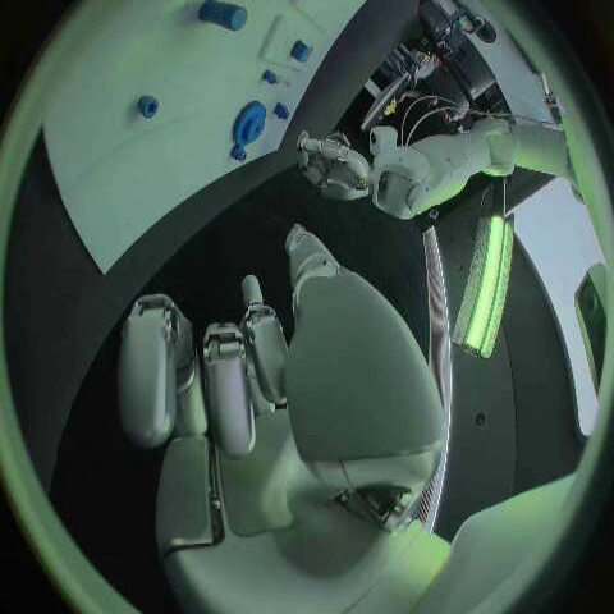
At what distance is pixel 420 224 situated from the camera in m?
2.177

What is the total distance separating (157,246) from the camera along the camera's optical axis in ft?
0.699

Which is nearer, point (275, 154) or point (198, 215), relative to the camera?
point (198, 215)

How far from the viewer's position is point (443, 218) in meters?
2.011

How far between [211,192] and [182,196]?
0.086 meters

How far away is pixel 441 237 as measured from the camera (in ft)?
6.237

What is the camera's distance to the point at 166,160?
0.128 m

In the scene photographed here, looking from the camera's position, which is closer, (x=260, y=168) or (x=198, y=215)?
(x=198, y=215)

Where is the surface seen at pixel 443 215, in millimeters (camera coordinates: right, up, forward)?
(2206, 1145, 2023)

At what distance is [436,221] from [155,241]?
3.172 m

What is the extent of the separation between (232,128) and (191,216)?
0.472ft

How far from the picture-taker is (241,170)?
299 millimetres

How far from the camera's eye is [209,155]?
18.4cm

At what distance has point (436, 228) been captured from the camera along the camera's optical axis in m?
2.072

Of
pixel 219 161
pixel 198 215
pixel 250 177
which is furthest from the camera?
pixel 250 177

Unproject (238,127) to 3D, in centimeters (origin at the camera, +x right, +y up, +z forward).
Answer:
(-8.7, 19.8, 18.0)

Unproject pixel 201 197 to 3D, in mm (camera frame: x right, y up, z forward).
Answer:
(-174, 152, 248)

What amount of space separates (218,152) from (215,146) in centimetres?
1.5

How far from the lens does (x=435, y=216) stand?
207.5cm

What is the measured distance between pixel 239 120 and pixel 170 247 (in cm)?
20.5

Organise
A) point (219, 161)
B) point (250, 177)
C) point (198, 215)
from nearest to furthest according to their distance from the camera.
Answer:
point (219, 161)
point (198, 215)
point (250, 177)

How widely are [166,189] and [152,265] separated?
12.5 cm
